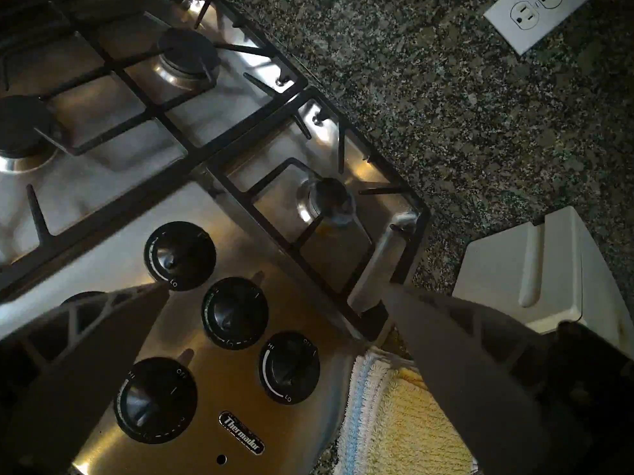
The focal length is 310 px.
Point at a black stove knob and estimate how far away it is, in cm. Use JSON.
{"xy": [290, 361], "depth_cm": 28.6}
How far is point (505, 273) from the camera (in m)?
0.386
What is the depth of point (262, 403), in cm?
27.2
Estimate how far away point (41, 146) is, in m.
0.288
